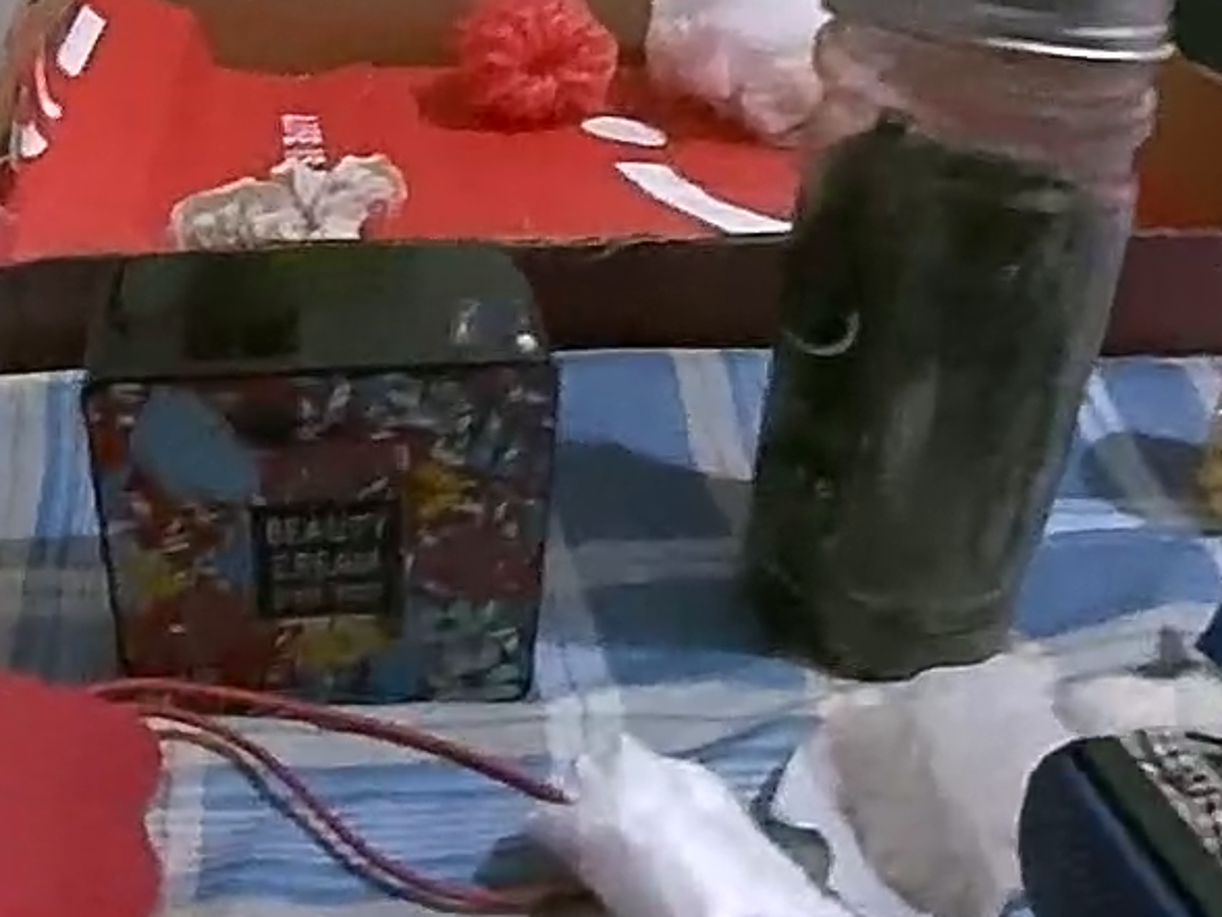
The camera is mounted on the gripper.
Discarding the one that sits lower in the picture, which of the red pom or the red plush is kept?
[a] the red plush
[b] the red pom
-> b
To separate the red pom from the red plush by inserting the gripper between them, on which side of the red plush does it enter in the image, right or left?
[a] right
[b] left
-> a
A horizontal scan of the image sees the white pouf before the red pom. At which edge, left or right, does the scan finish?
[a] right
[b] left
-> b
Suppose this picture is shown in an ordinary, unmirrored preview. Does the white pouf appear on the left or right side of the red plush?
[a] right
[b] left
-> a
